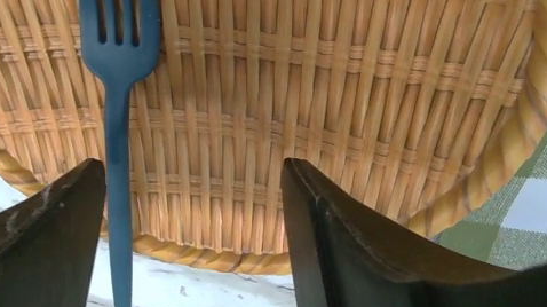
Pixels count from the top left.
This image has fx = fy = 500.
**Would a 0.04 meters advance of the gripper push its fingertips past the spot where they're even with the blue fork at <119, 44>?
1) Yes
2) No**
1

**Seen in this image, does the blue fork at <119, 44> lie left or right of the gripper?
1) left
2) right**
1

